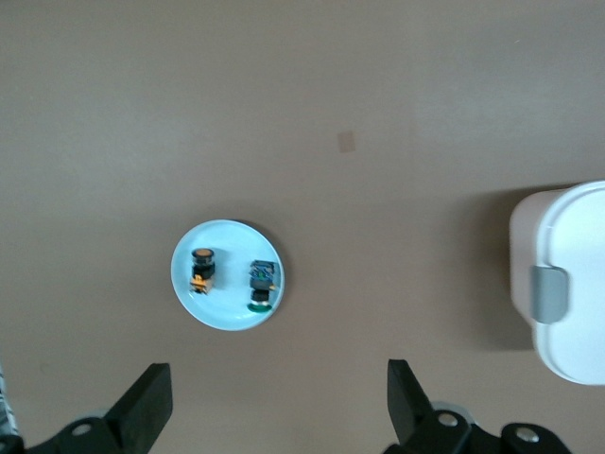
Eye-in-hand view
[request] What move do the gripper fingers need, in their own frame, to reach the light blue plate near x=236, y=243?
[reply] left: 0.101 m, up: 0.005 m, forward: 0.428 m
